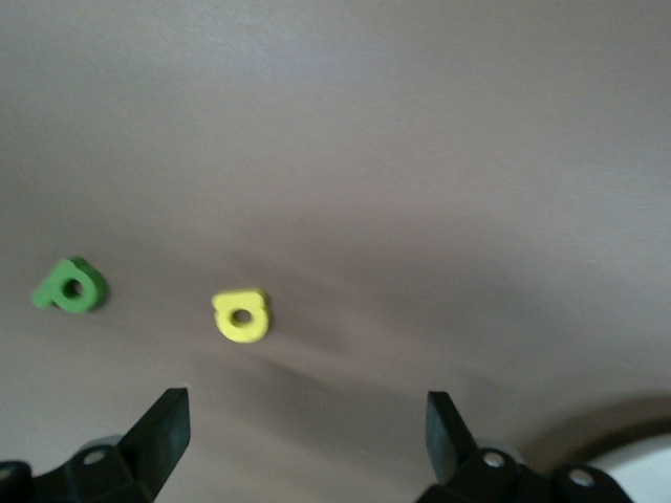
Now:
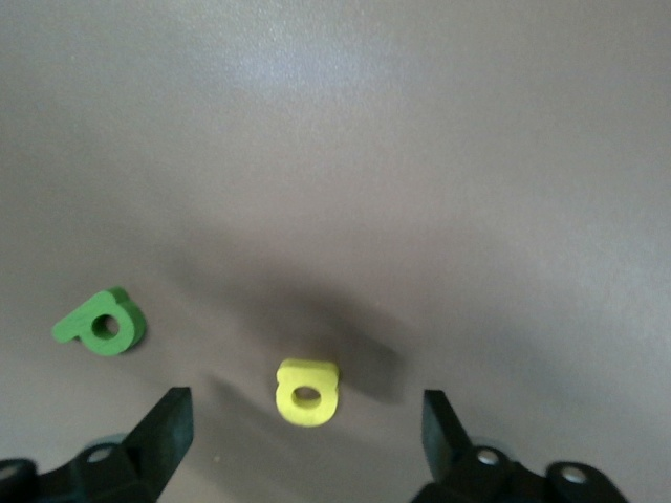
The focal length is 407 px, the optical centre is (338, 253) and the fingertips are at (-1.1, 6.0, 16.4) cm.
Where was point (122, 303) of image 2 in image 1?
[82, 269]
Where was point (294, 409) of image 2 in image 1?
[233, 329]
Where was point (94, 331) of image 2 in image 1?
[64, 294]
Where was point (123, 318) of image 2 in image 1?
[86, 281]
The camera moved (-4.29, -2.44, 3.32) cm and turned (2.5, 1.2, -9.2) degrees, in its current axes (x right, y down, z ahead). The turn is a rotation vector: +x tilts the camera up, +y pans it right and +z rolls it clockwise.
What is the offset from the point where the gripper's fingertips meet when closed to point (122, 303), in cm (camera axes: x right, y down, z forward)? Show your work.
Same point in image 1: (82, 269)
Lens distortion: small
Without the rotation = (82, 269) rotated by (-2.5, -1.2, 9.2) degrees = (69, 245)
Shift in y = 245 - 303 = -58 px
Pixels from centre = 245 - 253 = -8 px
Depth = (focal length * move down - pixels from centre * move ahead) / shift = (407 * (-2.44) - (-8) * 3.32) / (-58) = (-993.08 - (-26.56)) / (-58) = -966.52 / (-58) = 16.7 cm
Right of the camera = (x - centre x) * depth / focal length = (122 - 338) * 16.7 / 407 = -8.9 cm
Down from the camera = (y - centre y) * depth / focal length = (303 - 253) * 16.7 / 407 = 2.1 cm
From the fingertips = (right, down, depth) - fingertips = (-8.9, 2.1, 16.7) - (-1.1, 6.0, 16.4) = (-7.8, -3.9, 0.3) cm
Between the fingers? no
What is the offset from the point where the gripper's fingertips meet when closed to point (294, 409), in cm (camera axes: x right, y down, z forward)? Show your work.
Same point in image 1: (233, 329)
Lens distortion: small
Without the rotation = (233, 329) rotated by (-2.5, -1.2, 9.2) degrees = (211, 329)
Shift in x = 211 - 294 = -83 px
Pixels from centre = 211 - 338 = -127 px
Depth = (focal length * move right - pixels from centre * move ahead) / shift = (407 * (-4.29) - (-127) * 3.32) / (-83) = (-1746.03 - (-421.64)) / (-83) = -1324.39 / (-83) = 16.0 cm
Right of the camera = (x - centre x) * depth / focal length = (294 - 338) * 16.0 / 407 = -1.7 cm
Down from the camera = (y - centre y) * depth / focal length = (409 - 253) * 16.0 / 407 = 6.1 cm
From the fingertips = (right, down, depth) - fingertips = (-1.7, 6.1, 16.0) - (-1.1, 6.0, 16.4) = (-0.6, 0.1, -0.4) cm
Between the fingers? yes
